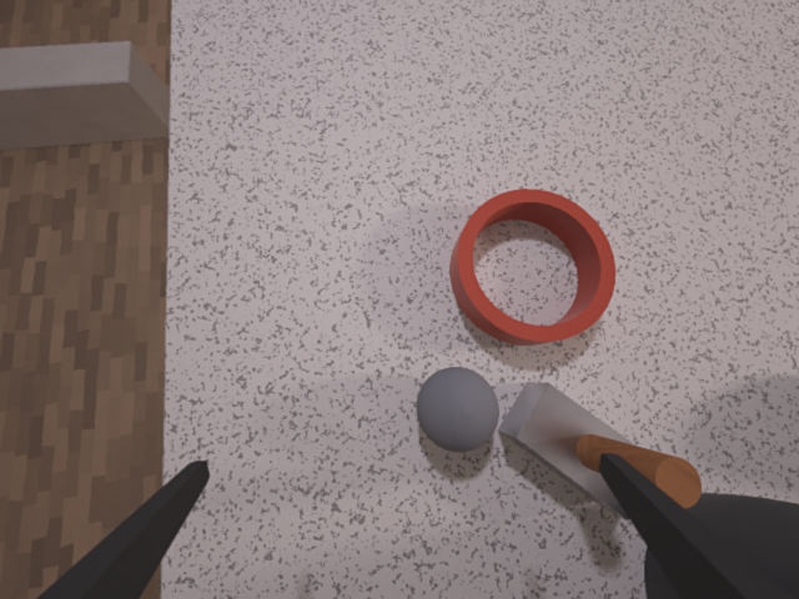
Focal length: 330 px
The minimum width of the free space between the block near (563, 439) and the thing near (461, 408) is 10 mm.
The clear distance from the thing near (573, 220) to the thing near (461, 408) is 28 mm.
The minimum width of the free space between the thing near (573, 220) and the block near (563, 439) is 22 mm.
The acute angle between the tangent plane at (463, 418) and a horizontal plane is 9 degrees.
